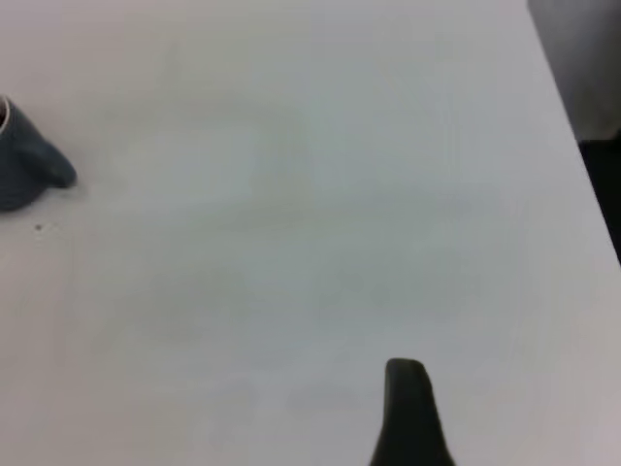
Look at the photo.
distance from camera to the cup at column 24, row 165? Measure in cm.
approximately 54.0 cm
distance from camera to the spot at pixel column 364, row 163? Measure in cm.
approximately 59.4 cm
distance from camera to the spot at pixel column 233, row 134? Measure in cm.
approximately 61.2 cm
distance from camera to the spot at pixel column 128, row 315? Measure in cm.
approximately 51.3 cm
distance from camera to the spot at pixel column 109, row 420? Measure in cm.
approximately 46.8 cm
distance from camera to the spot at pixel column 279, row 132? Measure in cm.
approximately 61.4 cm
